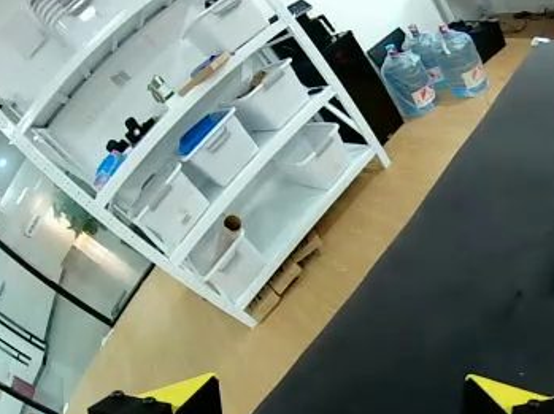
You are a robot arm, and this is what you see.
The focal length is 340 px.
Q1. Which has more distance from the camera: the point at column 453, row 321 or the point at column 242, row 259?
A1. The point at column 242, row 259 sits farther back.

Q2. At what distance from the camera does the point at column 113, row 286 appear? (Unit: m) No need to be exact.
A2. Close to 2.8 metres.

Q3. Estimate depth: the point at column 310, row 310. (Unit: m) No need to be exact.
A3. Looks like 1.4 metres.

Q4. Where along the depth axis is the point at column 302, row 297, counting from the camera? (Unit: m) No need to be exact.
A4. I'd estimate 1.5 metres.

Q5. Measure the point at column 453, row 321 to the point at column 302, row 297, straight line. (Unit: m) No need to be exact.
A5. Straight line: 1.2 metres.

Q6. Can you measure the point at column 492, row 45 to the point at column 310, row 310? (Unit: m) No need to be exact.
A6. Roughly 2.1 metres in a straight line.

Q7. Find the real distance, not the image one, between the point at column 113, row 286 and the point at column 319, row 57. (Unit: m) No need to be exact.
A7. 2.6 metres or so.

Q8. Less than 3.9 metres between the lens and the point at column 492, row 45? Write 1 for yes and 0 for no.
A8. 1

